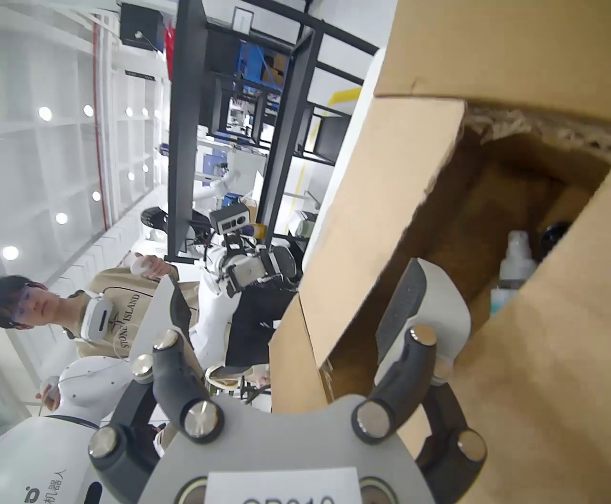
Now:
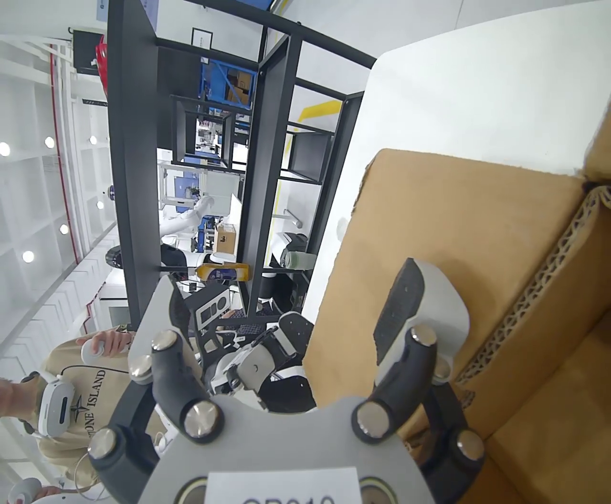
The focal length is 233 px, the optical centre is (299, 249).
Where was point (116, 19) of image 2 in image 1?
[185, 10]
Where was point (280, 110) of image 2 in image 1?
[301, 90]
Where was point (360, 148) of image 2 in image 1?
[359, 122]
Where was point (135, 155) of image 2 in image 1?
[185, 117]
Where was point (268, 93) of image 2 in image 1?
[293, 76]
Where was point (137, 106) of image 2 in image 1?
[190, 78]
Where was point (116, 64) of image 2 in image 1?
[182, 44]
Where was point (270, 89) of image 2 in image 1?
[295, 72]
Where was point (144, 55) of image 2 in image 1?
[198, 38]
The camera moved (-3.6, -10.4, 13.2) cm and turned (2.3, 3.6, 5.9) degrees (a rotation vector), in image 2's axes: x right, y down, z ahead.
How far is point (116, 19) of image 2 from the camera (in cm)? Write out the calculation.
Match in image 1: (185, 10)
Lens distortion: too large to triangulate
Depth by eye: about 32.6 cm
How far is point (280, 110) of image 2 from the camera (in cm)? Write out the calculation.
Match in image 1: (301, 90)
Lens distortion: too large to triangulate
Depth by eye: about 48.6 cm
